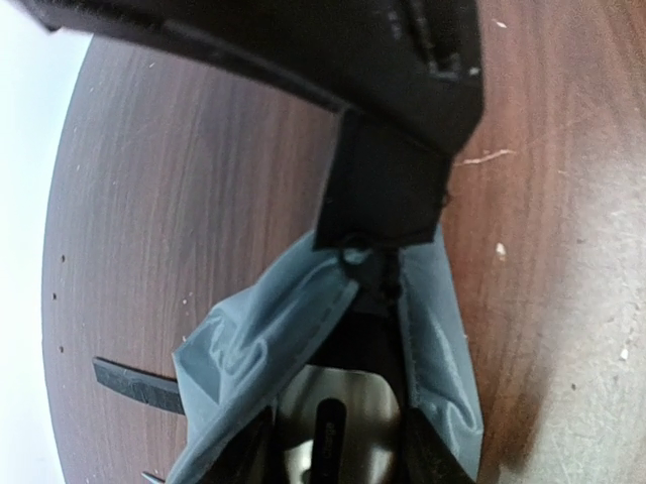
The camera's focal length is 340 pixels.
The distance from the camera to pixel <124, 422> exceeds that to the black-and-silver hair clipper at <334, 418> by 148mm.
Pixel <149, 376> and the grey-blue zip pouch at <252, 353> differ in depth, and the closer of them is the grey-blue zip pouch at <252, 353>.
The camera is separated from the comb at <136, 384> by 208mm.
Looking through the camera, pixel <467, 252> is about 107mm away.
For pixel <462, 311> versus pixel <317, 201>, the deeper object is pixel <317, 201>.
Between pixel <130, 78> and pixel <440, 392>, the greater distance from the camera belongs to pixel <130, 78>.
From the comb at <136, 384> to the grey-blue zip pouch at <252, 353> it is 201mm.
